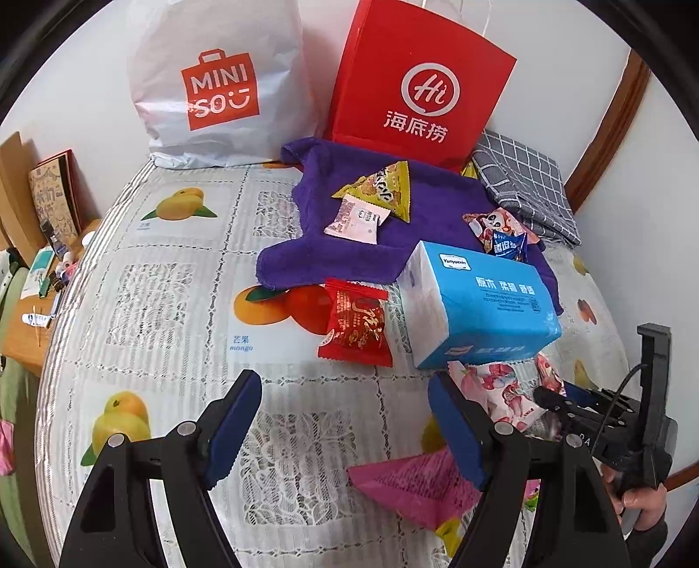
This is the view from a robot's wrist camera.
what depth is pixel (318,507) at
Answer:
13.3 centimeters
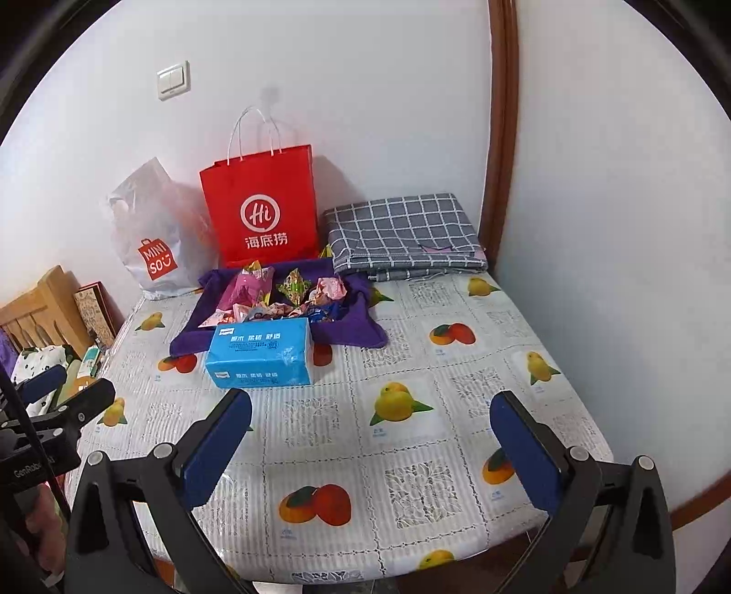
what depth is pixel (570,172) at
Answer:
41.7 centimeters
